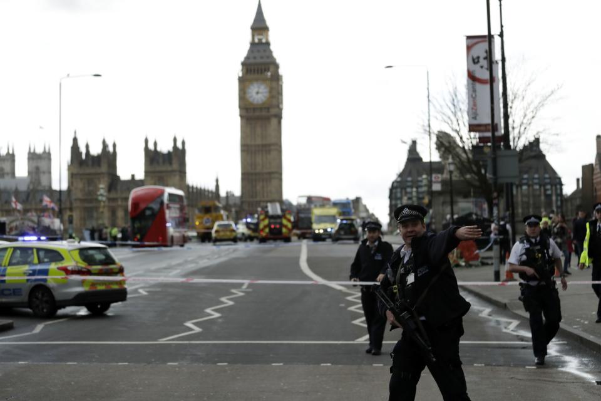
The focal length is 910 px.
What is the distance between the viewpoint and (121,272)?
1700cm

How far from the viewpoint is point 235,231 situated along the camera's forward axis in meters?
68.5

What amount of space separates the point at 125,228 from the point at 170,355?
6058cm

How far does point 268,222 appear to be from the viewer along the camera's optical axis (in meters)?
72.4

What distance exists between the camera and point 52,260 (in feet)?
53.6

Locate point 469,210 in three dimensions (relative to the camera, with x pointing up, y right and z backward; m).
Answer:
(-0.66, 11.53, -62.00)

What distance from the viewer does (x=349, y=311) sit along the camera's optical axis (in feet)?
55.6

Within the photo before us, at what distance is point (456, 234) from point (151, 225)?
47.1m

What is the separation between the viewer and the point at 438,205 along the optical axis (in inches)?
2532

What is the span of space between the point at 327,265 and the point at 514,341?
2077 cm

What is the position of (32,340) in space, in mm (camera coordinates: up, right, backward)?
(-1982, -3791, -12852)

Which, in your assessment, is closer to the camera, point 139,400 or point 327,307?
point 139,400

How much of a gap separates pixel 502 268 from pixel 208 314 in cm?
1292

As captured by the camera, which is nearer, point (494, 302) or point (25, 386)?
point (25, 386)

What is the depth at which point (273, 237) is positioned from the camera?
7262 centimetres

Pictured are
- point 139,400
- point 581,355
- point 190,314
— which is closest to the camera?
point 139,400

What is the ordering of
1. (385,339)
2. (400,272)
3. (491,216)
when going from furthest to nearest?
1. (491,216)
2. (385,339)
3. (400,272)

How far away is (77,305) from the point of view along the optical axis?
1584 centimetres

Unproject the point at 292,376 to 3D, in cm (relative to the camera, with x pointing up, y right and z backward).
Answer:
(-185, -9, -955)

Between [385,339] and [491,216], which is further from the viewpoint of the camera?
[491,216]

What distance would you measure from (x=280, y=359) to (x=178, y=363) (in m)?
1.22

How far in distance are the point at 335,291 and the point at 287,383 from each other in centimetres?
1256

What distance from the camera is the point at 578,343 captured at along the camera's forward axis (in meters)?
12.0
